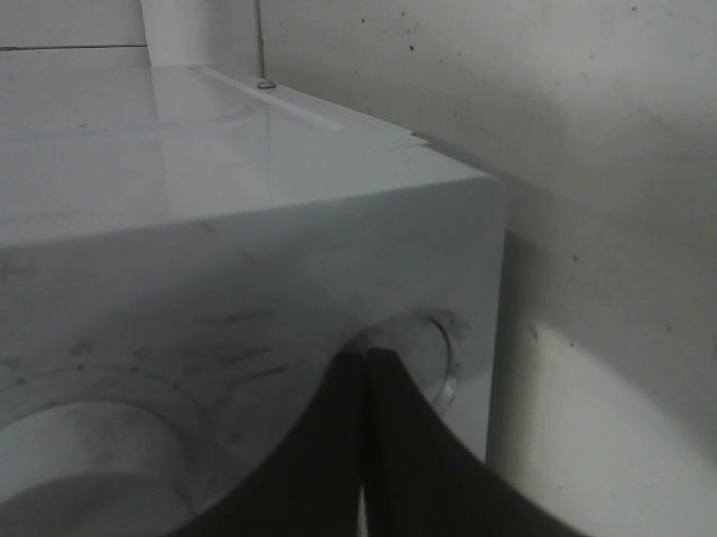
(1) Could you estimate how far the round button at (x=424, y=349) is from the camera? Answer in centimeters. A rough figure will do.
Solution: approx. 13 centimetres
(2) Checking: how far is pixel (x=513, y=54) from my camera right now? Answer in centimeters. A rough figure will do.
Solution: approx. 14 centimetres
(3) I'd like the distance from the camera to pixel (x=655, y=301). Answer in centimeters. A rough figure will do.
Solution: approx. 11 centimetres
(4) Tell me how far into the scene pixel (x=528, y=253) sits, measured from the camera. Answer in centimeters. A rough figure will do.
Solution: approx. 15 centimetres
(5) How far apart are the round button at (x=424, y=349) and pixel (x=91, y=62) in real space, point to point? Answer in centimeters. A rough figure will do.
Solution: approx. 74 centimetres
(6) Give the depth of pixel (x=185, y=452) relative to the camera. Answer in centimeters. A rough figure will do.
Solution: approx. 11 centimetres
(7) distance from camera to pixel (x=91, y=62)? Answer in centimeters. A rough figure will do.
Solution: approx. 72 centimetres
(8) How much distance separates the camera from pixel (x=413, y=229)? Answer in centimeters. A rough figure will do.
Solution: approx. 11 centimetres
